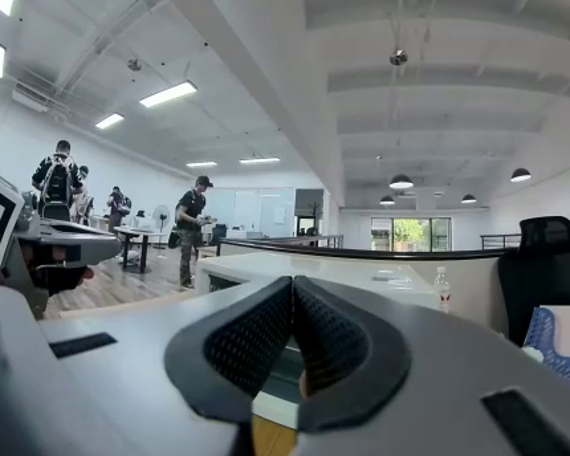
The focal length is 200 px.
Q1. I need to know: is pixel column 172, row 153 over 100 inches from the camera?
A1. Yes.

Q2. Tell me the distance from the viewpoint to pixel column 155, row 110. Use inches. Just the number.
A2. 148.0

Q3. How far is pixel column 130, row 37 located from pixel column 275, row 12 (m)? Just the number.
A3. 2.640

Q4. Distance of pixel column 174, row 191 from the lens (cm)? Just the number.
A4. 616.2

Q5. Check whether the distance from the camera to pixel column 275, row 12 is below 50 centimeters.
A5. No.

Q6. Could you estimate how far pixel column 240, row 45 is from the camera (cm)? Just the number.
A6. 86.7

